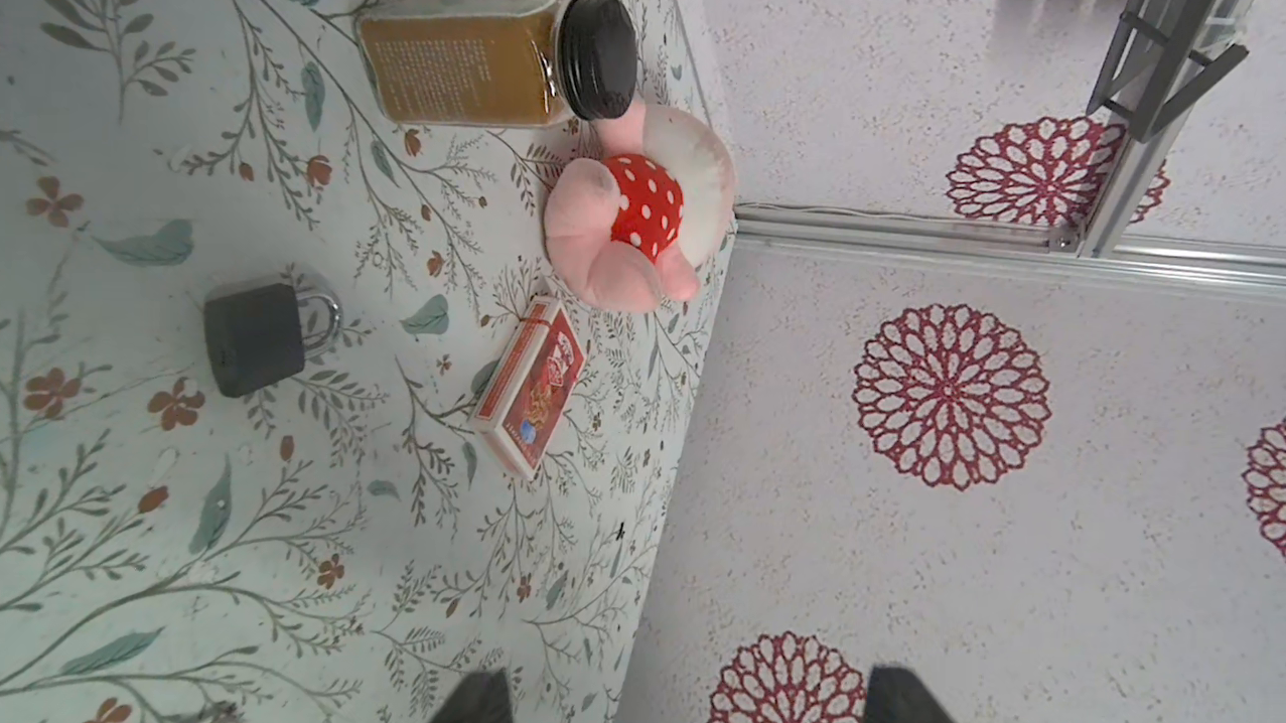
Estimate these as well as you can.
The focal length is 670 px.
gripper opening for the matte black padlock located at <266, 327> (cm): 3.2
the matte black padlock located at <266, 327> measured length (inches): 2.1
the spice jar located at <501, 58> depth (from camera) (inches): 10.0
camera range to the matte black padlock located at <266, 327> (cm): 24.1
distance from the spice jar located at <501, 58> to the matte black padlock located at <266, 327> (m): 0.124
